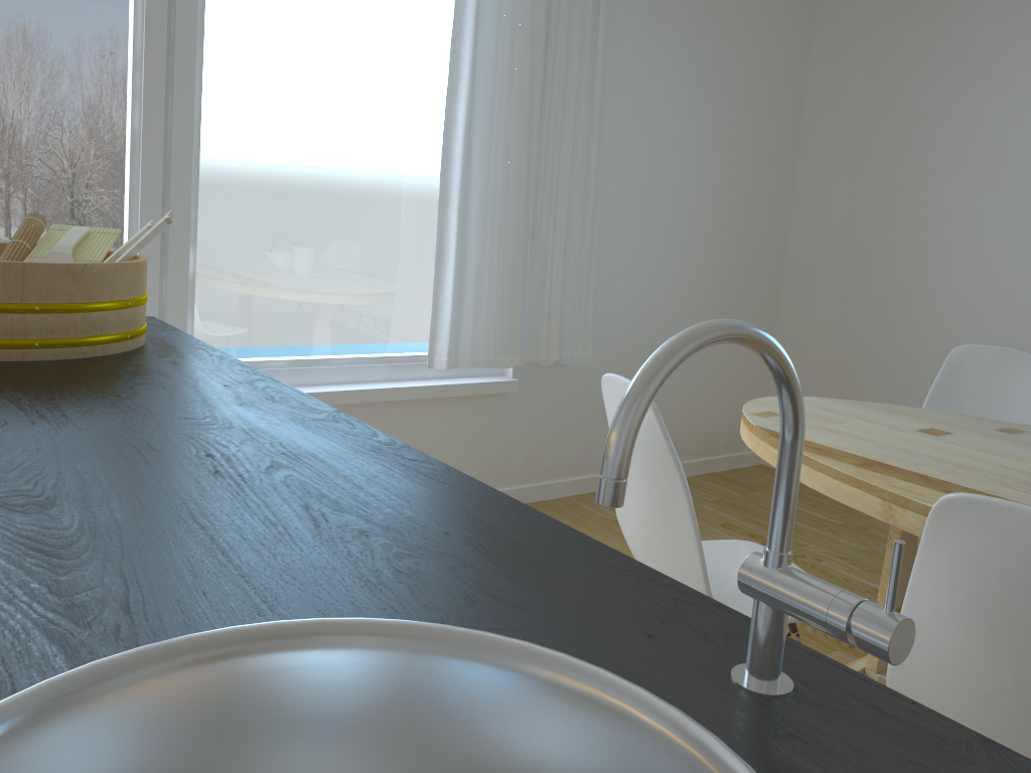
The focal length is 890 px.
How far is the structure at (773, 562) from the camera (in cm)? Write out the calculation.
Endpoints: (642, 364), (793, 688)
Physical size ≈ 17.9 cm
Apparent size = sqrt((793 - 642)^2 + (688 - 364)^2) = 357 px
Depth = focal length * physical size / apparent size = 890 * 17.9 / 357 = 44.6 cm
